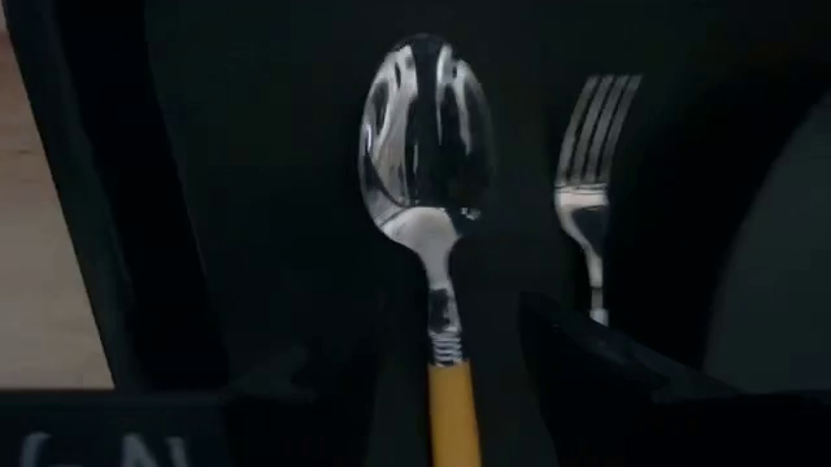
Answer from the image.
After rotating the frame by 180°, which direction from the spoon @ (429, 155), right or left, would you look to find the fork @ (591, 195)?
left
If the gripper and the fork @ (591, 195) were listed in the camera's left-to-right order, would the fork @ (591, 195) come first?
no
